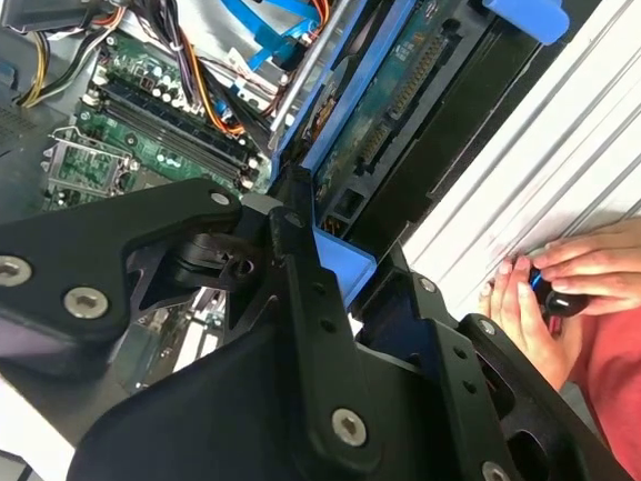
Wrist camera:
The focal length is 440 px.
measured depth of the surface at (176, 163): 41 centimetres
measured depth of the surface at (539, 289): 46 centimetres
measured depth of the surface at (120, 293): 7 centimetres
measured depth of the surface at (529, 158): 43 centimetres
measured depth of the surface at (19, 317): 6 centimetres
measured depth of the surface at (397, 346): 11 centimetres
